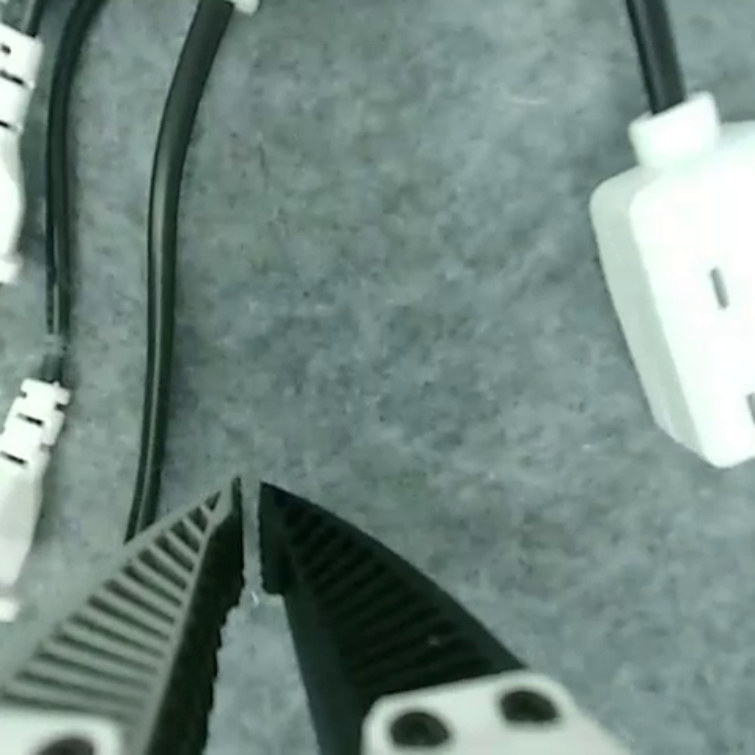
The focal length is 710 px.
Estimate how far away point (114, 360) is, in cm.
11.6
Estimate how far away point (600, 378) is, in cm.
11.8
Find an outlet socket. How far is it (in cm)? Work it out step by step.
Pixel: (733, 276)
Endpoints: (708, 95), (708, 461)
Apparent span = 461 - 95 = 366 px
Actual span ≈ 5.3 cm
Depth = focal length × actual span / apparent span = 710 × 5.3 / 366 = 10.3 cm
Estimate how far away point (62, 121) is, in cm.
10.9
